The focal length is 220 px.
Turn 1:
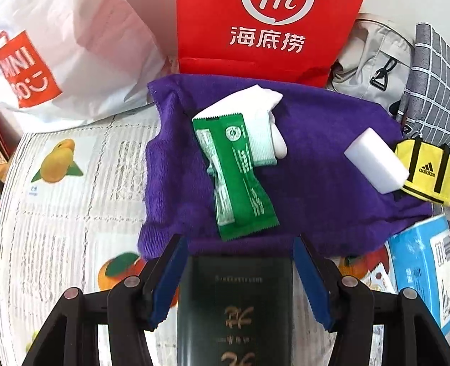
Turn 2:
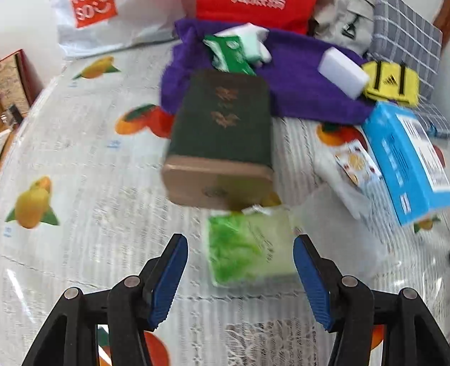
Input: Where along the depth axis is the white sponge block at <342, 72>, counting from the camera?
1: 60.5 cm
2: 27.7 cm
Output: 2
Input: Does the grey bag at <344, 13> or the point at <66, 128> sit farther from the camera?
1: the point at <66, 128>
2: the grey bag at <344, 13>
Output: 2
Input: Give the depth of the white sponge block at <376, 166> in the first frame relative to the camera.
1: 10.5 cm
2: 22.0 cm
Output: 2
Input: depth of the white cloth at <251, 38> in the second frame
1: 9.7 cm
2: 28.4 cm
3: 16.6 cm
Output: 2
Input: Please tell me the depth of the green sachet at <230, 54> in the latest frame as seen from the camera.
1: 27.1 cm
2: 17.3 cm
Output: 1
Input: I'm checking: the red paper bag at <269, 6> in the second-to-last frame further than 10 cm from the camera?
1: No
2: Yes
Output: 2
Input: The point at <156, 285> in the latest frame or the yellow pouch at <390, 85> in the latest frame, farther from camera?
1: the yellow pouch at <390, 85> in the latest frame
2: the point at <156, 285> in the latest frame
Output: 1
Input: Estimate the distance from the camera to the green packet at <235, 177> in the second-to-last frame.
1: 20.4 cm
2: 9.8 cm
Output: 1
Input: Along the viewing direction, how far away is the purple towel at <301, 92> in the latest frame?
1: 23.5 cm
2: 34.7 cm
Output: 1
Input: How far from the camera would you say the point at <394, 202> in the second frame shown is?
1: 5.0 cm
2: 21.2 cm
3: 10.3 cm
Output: 2
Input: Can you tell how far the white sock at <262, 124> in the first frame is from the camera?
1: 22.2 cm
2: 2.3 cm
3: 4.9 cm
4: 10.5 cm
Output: 1
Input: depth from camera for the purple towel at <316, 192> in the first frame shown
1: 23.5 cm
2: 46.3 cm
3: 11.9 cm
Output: 1
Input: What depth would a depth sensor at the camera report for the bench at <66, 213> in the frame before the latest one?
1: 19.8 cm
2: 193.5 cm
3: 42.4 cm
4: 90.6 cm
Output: 1
